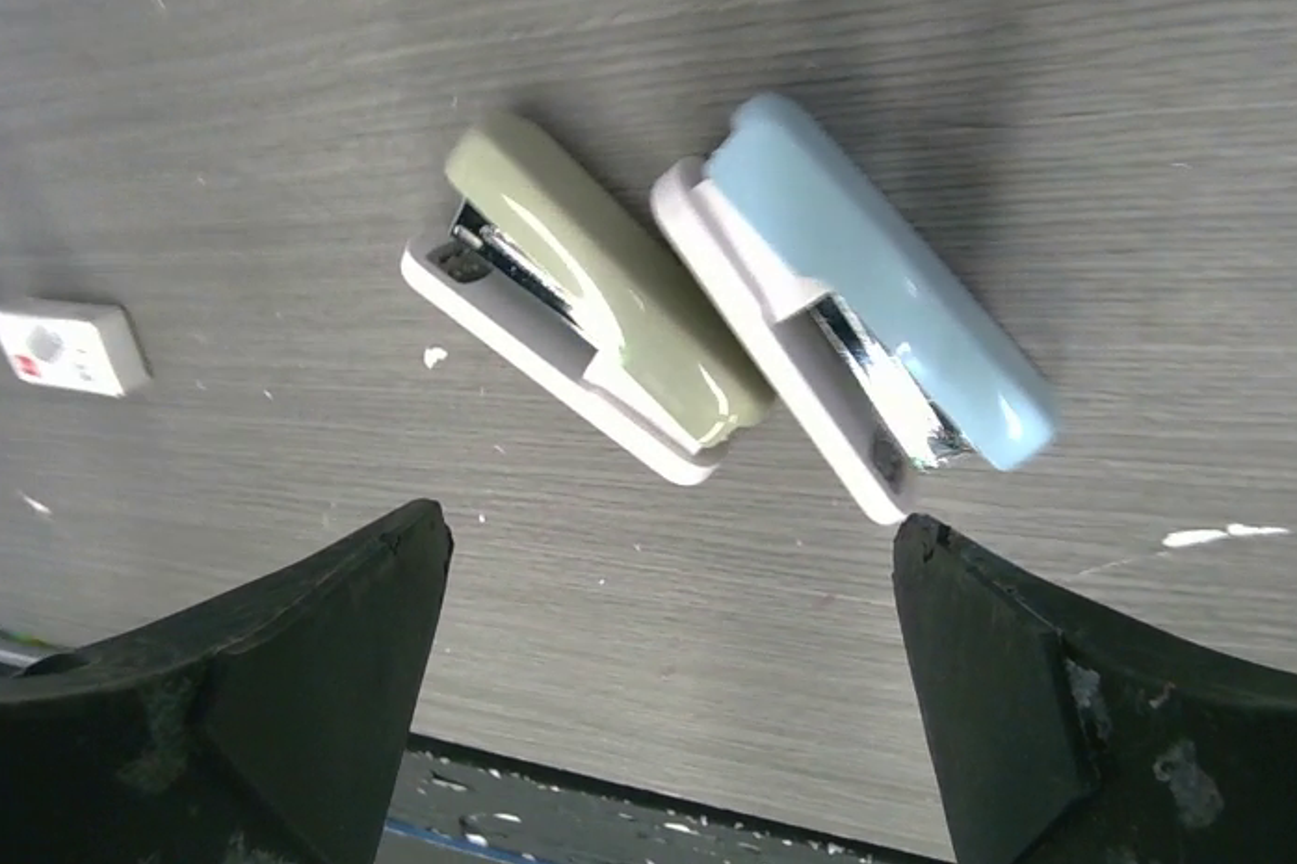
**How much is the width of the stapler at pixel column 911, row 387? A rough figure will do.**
47 mm

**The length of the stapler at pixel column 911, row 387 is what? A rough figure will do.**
91 mm

